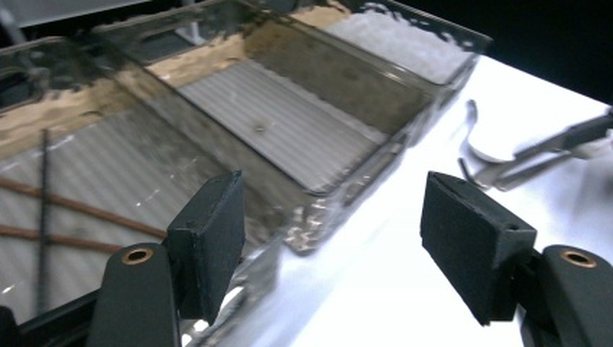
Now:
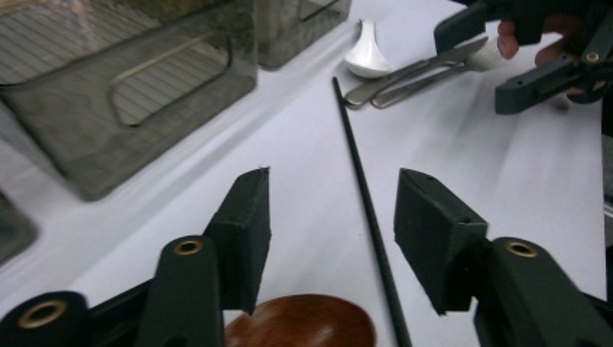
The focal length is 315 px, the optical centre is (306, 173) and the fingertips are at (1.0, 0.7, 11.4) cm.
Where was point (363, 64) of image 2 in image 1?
[484, 149]
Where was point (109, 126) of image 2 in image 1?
[338, 209]
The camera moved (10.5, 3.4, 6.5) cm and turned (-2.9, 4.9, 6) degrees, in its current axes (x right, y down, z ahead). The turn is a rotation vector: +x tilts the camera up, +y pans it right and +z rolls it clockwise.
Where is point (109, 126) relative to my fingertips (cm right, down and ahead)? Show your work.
In image 1: (338, 209)
Lens distortion: small
Corrected for the turn = (338, 209) rotated by (2.9, -4.9, -6) degrees = (314, 191)
Parallax in x = 314 − 109 = 205 px
Pixels from centre = 314 − 306 = 8 px
Depth = (focal length × move right − pixels from centre × move ahead) / parallax = (315 × 10.5 − 8 × 6.5) / 205 = (3307.5 − 52) / 205 = 3255.5 / 205 = 15.9 cm
Right of the camera ≈ -10.1 cm
Down from the camera ≈ -2.4 cm
From the fingertips = (right, down, depth) − fingertips = (-10.1, -2.4, 15.9) − (1.0, 0.7, 11.4) = (-11.1, -3.1, 4.5) cm
If I closed now, would that point be between the fingertips? no
